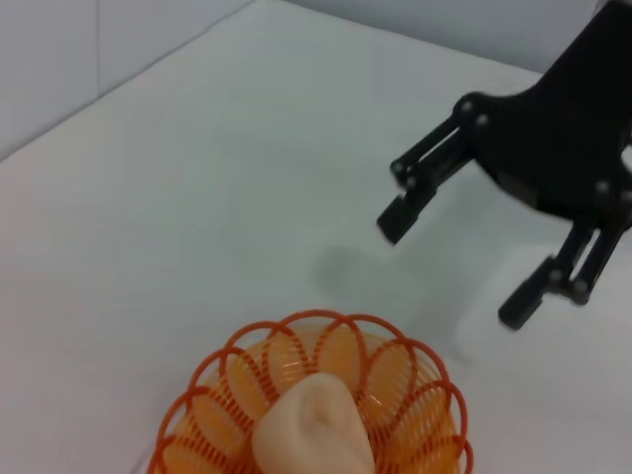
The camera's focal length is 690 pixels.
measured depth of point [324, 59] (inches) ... 29.7
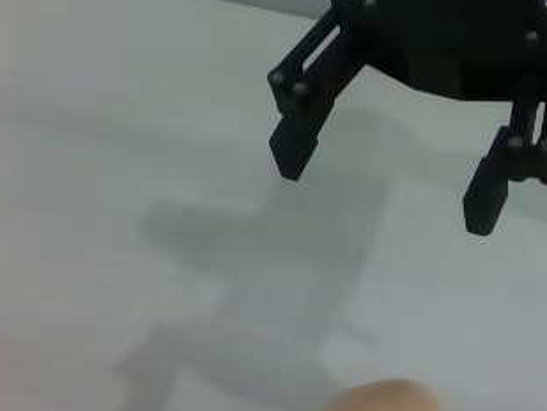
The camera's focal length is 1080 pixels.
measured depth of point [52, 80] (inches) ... 26.5
